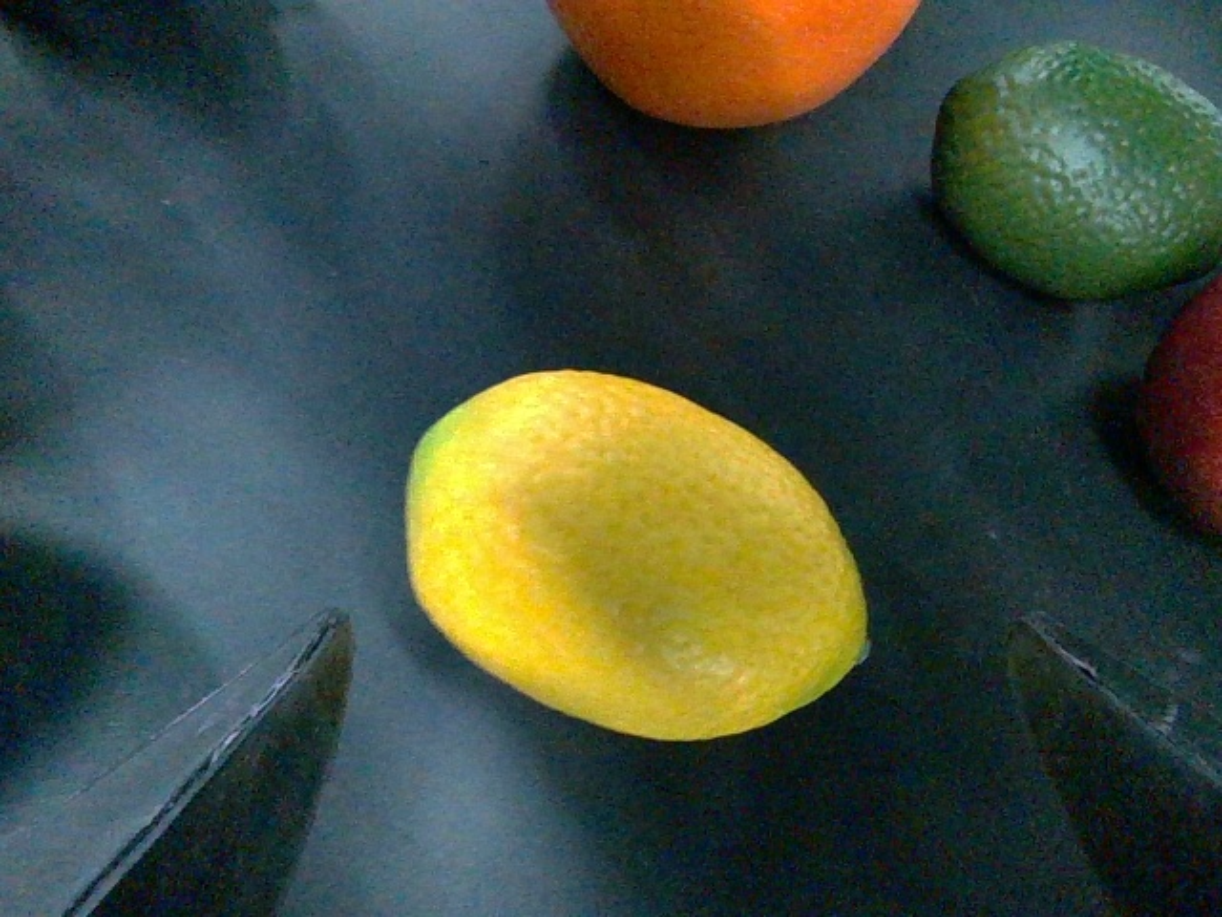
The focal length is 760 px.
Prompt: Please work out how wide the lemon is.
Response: About 0.056 metres, judging by the image.

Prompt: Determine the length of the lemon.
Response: close to 0.083 metres

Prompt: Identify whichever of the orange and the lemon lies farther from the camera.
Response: The orange is more distant.

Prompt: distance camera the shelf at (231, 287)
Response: The camera is 0.175 metres from the shelf.

